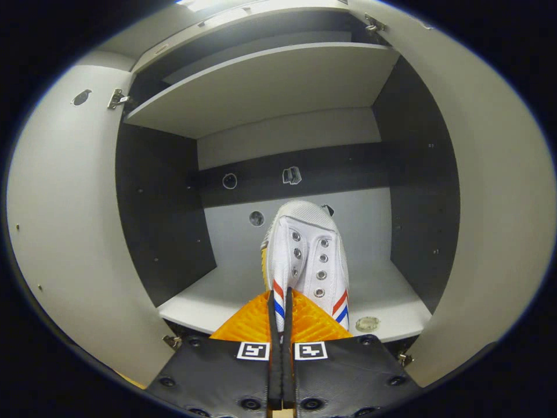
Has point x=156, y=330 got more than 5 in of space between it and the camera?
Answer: Yep.
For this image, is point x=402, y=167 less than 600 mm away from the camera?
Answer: Yep.
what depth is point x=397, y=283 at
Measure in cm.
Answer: Maybe 27.1 cm.
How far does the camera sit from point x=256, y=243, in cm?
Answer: Estimated at 46.9 cm.
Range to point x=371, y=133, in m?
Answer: Maybe 0.367 m.
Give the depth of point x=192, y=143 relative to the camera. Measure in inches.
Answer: Its depth is about 18.1 in.
